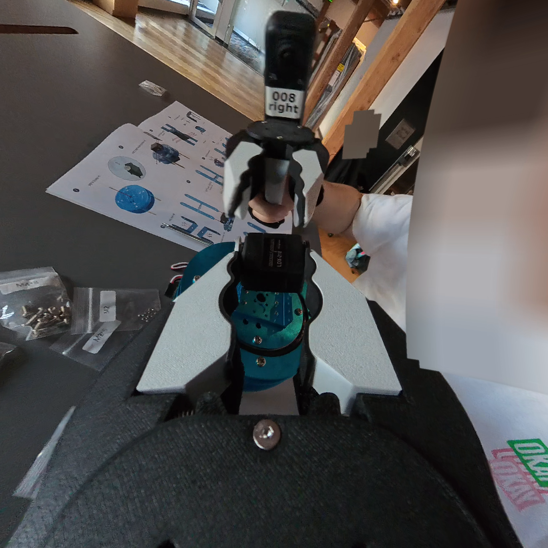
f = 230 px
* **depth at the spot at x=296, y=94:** 233 millimeters
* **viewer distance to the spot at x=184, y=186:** 327 millimeters
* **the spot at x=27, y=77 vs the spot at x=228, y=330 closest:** The spot at x=228, y=330
